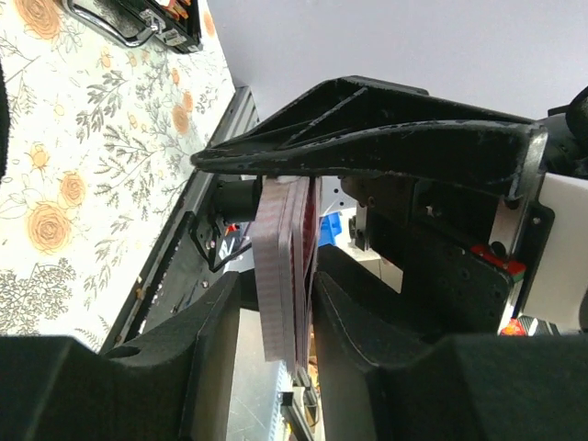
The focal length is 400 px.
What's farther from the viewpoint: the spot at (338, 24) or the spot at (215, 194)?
spot at (338, 24)
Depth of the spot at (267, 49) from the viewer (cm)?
75.2
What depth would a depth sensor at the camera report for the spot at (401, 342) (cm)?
7.9
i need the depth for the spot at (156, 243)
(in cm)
43.6
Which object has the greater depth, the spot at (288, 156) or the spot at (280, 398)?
spot at (280, 398)
